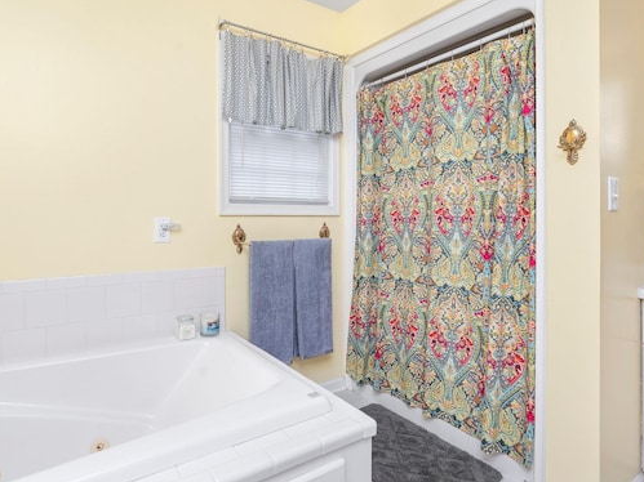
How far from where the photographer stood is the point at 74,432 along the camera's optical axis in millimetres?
1399

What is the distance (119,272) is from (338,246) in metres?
1.35

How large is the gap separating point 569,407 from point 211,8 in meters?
2.46

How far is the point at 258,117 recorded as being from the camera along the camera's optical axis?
6.50 ft

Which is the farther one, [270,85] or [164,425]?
[270,85]

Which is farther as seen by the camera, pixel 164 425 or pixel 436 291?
pixel 436 291

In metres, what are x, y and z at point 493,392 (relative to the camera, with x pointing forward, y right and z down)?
(1.73, 0.76, 0.68)

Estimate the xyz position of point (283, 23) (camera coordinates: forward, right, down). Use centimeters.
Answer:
(212, -24, -131)

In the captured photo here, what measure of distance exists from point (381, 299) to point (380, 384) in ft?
1.74

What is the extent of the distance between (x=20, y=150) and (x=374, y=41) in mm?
1944

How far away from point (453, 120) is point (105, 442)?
219 centimetres

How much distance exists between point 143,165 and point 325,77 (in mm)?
1240

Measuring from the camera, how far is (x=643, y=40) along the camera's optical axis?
1673 mm

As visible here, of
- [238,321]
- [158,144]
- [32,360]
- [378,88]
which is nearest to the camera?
[32,360]

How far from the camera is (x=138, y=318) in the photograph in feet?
5.60

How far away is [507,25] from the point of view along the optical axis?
1.84 meters

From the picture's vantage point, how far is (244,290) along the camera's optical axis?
2.06 meters

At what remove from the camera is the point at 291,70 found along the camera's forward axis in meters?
2.09

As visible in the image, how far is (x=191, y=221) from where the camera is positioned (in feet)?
6.08

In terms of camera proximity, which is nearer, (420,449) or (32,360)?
(32,360)

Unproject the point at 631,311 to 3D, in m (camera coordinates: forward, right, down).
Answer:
(1.60, 1.24, 0.28)

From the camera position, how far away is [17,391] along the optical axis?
1352 mm

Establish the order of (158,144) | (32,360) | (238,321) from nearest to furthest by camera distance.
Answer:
(32,360), (158,144), (238,321)
